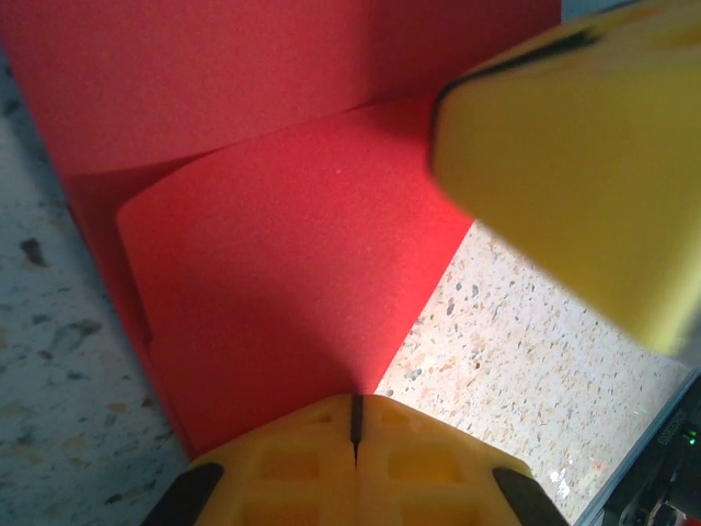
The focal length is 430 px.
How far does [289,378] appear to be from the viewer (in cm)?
7.9

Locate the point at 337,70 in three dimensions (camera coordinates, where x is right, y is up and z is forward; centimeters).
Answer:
(-0.2, 3.0, 6.7)

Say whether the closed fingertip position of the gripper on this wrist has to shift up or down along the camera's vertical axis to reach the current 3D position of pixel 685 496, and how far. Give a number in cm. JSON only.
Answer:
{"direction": "down", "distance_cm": 13.7}

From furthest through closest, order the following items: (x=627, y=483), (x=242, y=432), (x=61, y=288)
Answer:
(x=627, y=483), (x=242, y=432), (x=61, y=288)

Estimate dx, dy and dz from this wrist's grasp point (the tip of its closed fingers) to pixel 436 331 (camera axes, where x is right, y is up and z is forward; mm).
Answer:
(20, 17, 14)

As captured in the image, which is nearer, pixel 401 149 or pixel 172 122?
pixel 172 122

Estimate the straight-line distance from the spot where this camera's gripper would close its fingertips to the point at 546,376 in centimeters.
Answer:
9.8

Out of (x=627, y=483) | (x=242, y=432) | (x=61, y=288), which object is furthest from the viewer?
(x=627, y=483)

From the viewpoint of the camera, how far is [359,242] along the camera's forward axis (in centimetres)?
8.0

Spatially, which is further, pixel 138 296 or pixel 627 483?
pixel 627 483

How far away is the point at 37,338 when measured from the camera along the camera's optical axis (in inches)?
2.10

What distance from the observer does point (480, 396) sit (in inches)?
5.15

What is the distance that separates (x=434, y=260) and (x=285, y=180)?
42 mm

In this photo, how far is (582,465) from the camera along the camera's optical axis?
223mm

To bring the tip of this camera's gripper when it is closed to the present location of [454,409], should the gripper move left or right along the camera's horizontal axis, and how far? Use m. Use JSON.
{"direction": "right", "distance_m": 0.029}

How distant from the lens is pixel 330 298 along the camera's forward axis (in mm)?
80

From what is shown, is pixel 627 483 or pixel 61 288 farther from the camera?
pixel 627 483

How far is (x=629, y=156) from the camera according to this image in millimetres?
45

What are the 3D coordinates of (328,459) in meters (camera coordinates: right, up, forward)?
(-0.003, -0.030, 0.066)

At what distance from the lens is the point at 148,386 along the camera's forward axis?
0.211ft

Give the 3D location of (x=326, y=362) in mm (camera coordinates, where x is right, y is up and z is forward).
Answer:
(-5, -20, 84)

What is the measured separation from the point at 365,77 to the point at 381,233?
28mm

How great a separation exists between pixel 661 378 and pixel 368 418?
295 mm

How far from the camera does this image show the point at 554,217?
0.176ft

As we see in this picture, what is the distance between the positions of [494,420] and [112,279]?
127mm

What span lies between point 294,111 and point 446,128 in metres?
0.02
